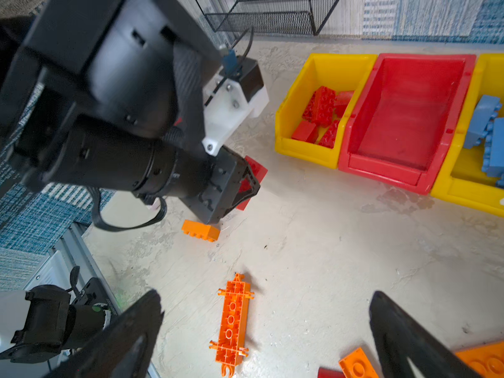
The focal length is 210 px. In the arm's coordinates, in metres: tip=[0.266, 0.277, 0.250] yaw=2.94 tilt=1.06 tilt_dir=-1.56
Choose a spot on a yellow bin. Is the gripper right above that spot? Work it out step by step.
Yellow bin: at (336, 71)
Where the gripper would land: (328, 323)
Offset right in the image ≈ 0.079 m
Offset up in the image ≈ 0.372 m
Image right, in the arm's axes = (cos(yaw), sin(yaw)) = (cos(2.94), sin(2.94)) = (-0.980, 0.200)
Image up, in the arm's axes = (-sin(yaw), cos(yaw)) = (-0.200, -0.980)
Move = offset right × image right + offset up × image up = 0.079 × (-0.980, 0.200) + 0.372 × (-0.200, -0.980) = (-0.152, -0.349) m
Goal = tip + move = (0.266, 0.277) + (-0.152, -0.349) = (0.114, -0.072) m
Distance to move = √((-0.152)² + (-0.349)²) = 0.381 m
Lined up (within 0.02 m)? 0.381 ≥ 0.02, so no
